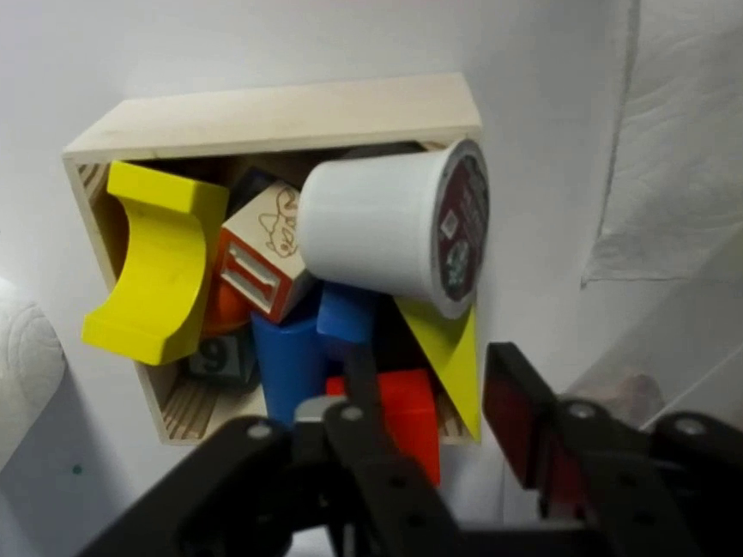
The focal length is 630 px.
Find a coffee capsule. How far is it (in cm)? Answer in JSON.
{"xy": [377, 222], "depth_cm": 16.4}
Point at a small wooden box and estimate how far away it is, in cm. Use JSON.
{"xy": [283, 119], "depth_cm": 20.1}
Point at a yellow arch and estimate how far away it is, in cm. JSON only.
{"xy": [157, 261], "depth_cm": 21.0}
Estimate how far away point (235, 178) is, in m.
0.212
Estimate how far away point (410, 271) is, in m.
0.163
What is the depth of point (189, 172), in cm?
21.5
